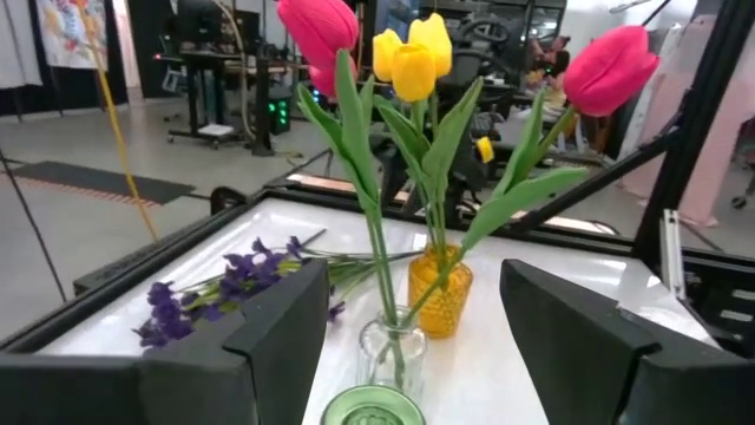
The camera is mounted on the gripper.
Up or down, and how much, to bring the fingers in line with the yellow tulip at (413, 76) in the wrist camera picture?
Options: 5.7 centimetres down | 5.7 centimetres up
5.7 centimetres up

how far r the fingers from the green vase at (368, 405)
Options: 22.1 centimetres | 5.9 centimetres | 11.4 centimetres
11.4 centimetres

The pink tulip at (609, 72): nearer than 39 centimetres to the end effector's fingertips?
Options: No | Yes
Yes

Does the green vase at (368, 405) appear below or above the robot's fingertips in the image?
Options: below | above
below

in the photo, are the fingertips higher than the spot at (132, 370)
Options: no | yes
yes

